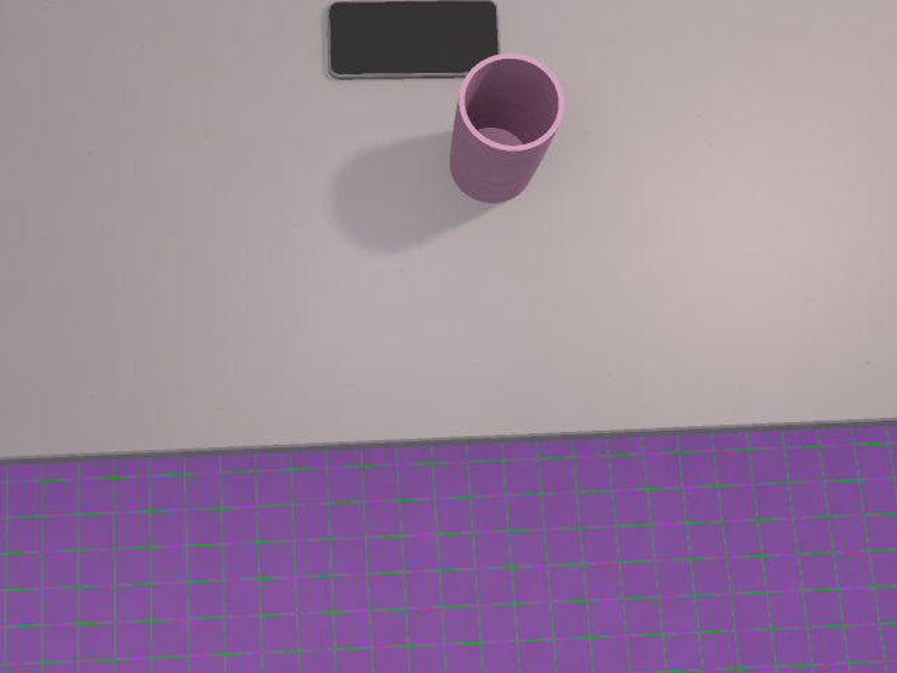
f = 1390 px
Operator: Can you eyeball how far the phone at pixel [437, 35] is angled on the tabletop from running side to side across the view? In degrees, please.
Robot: 2
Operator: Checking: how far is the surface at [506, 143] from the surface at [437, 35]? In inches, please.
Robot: 4.4
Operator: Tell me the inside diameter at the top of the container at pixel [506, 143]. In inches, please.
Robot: 2.8
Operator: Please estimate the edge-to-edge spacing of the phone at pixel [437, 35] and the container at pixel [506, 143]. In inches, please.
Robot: 1.7
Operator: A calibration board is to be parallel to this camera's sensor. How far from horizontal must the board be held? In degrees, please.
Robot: 16
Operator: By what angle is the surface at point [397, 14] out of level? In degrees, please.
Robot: 0
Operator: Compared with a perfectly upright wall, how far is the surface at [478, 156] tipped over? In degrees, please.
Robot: 1
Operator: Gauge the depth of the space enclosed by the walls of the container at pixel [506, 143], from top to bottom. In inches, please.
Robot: 4.8
